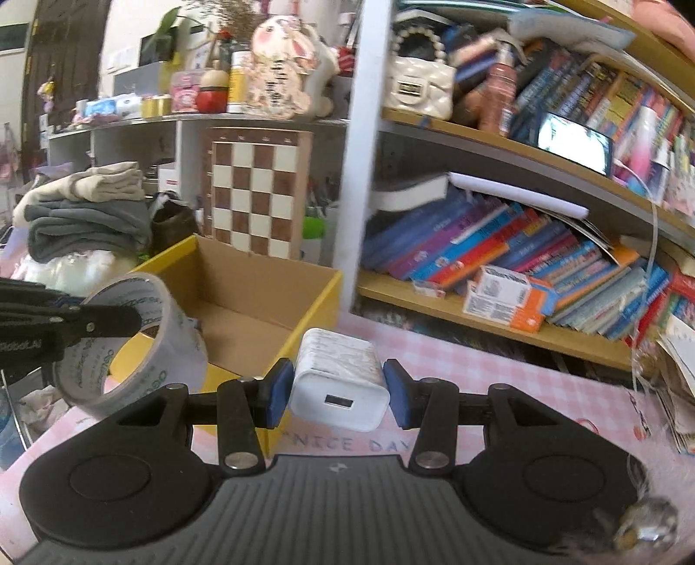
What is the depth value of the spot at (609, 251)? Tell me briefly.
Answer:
Relative to the camera, the spot at (609, 251) sits at a depth of 17.1 inches.
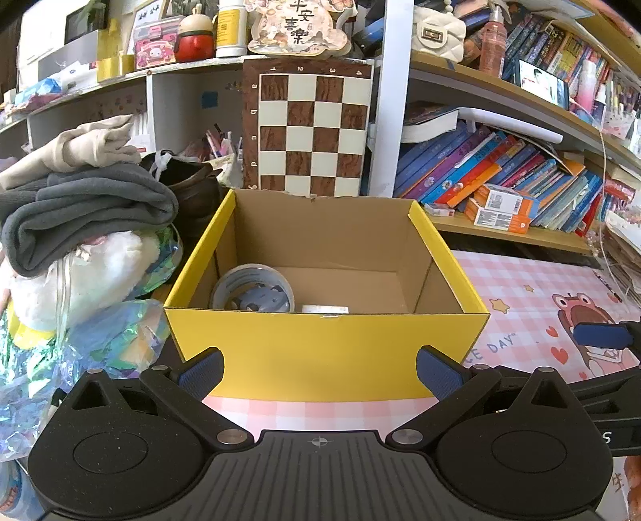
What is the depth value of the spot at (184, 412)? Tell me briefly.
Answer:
Relative to the camera, the spot at (184, 412) sits at a depth of 2.6 inches.
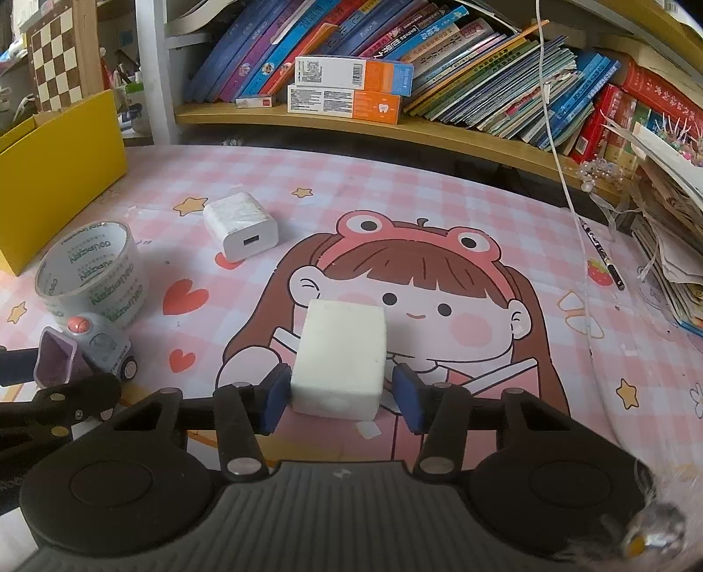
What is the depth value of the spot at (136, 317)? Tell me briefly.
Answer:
Relative to the camera, the spot at (136, 317) sits at a depth of 7.5 inches.
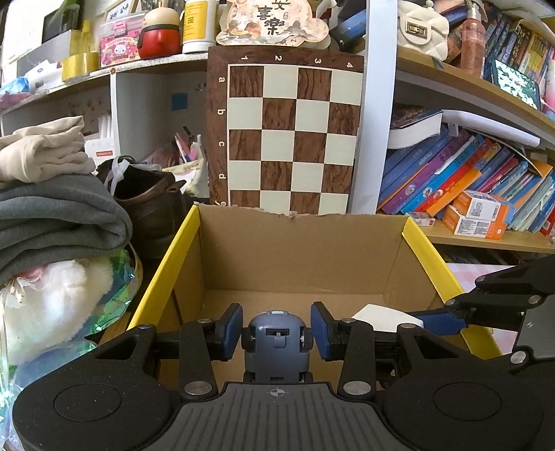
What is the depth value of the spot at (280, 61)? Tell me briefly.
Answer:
Relative to the camera, the spot at (280, 61) sits at a depth of 8.4 inches.
